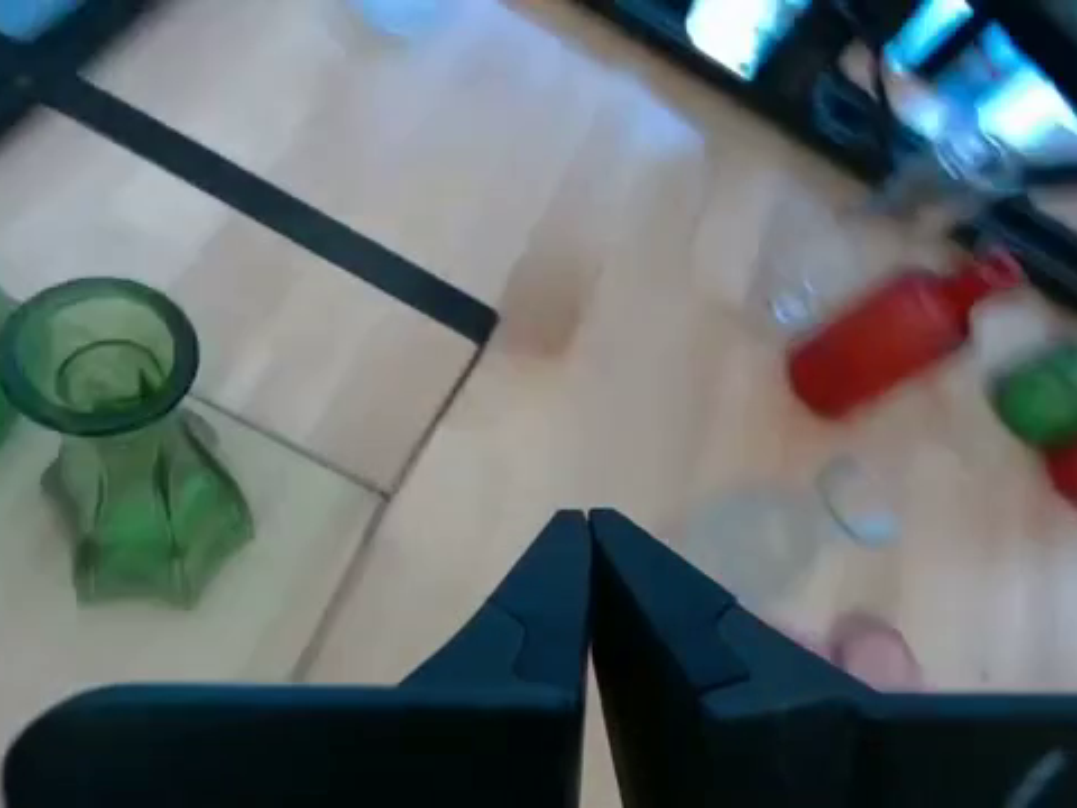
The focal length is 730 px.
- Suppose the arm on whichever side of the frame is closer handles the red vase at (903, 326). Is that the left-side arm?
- no
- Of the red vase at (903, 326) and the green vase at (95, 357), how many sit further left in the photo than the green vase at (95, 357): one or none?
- none
